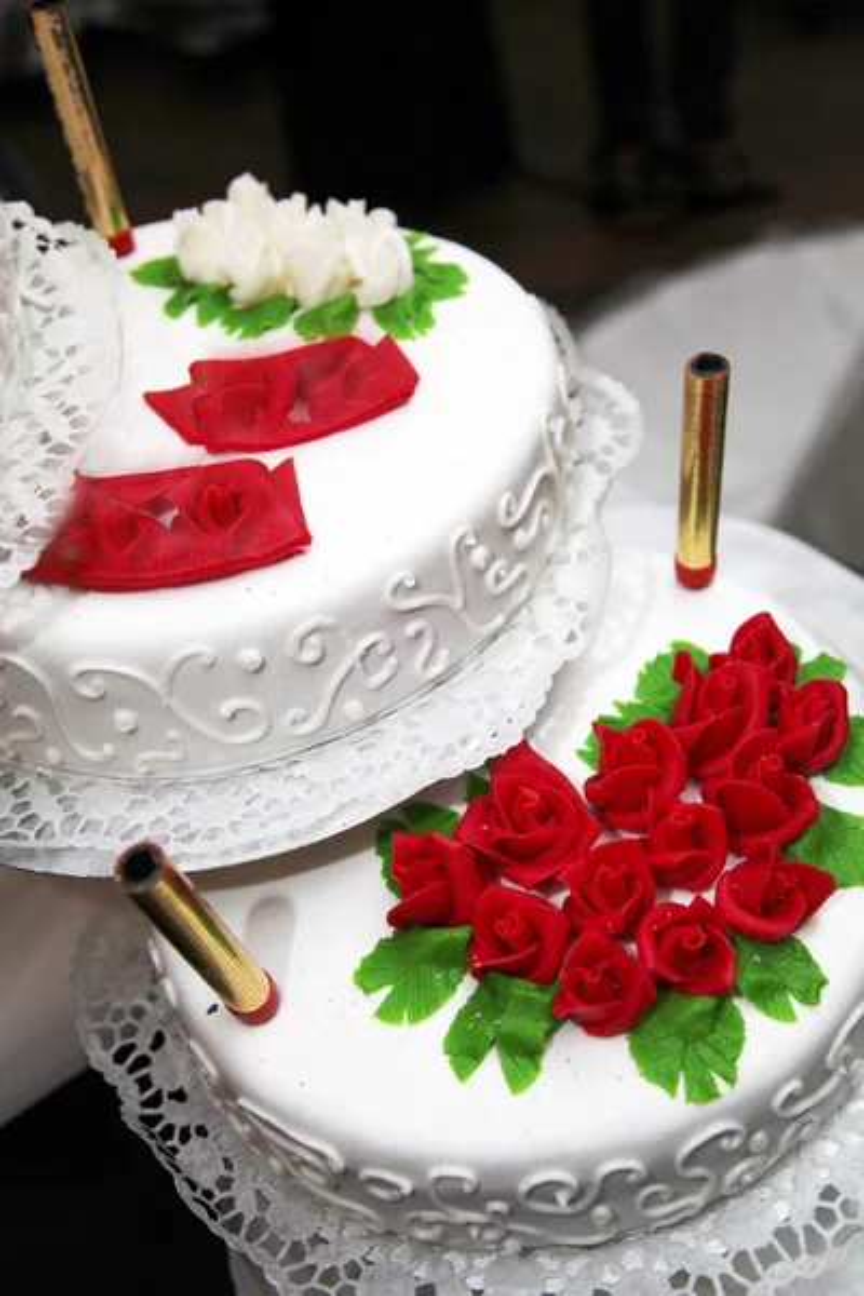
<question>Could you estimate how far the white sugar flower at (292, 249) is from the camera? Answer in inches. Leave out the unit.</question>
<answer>33.7</answer>
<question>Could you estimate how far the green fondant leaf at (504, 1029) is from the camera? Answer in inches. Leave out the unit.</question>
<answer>29.2</answer>
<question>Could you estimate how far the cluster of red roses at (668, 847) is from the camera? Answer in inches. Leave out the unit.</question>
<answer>29.9</answer>
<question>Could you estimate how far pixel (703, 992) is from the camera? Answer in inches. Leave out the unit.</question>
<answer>28.9</answer>
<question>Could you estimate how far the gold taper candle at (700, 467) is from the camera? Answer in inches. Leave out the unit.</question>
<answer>33.3</answer>
